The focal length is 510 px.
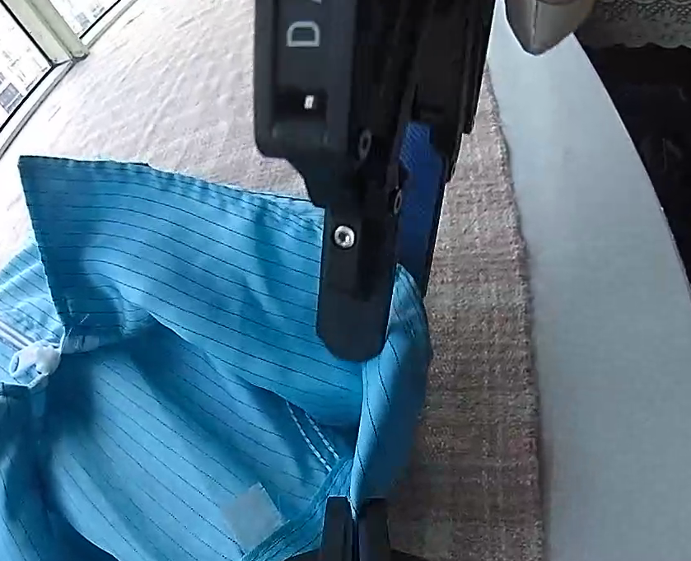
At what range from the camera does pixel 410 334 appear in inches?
5.16

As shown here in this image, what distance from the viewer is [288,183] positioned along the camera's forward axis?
31.2cm

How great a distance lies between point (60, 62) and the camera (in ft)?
2.67

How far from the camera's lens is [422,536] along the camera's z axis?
163 mm

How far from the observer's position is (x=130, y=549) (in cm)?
13.3

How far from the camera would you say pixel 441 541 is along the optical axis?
6.30 inches

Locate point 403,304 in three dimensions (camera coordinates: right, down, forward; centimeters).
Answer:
(1.5, 0.6, 13.2)

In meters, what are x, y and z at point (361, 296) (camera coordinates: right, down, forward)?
(0.003, 0.004, 0.112)

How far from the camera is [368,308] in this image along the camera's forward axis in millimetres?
114

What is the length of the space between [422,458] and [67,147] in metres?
0.57

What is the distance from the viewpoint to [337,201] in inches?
3.83

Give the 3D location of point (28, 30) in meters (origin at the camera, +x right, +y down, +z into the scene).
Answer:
(-0.590, -0.507, 0.740)

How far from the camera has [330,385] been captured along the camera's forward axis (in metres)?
0.15

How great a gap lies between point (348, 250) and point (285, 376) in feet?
0.21
